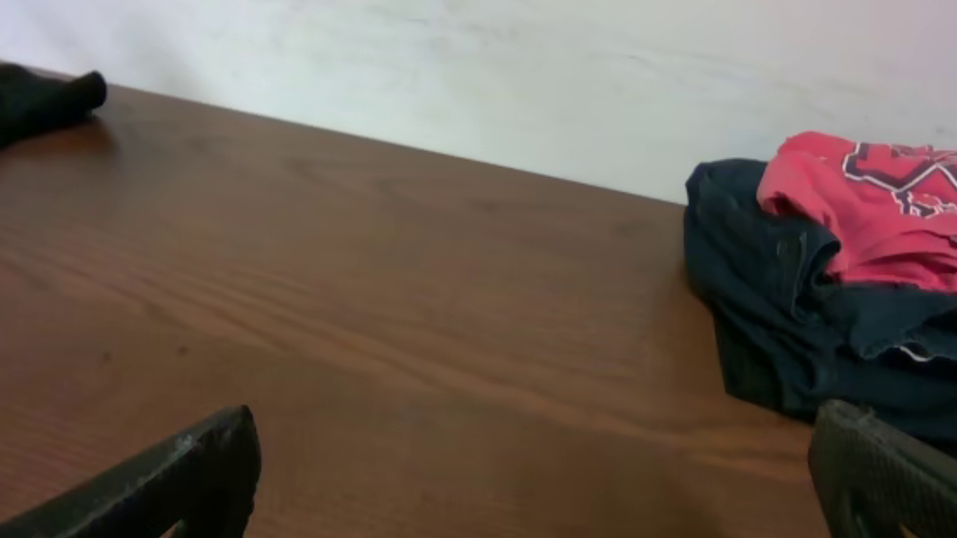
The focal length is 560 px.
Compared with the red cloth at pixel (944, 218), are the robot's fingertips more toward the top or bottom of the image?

Bottom

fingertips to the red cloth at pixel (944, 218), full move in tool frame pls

Right: 26.2 cm, then down: 6.1 cm, then forward: 25.9 cm

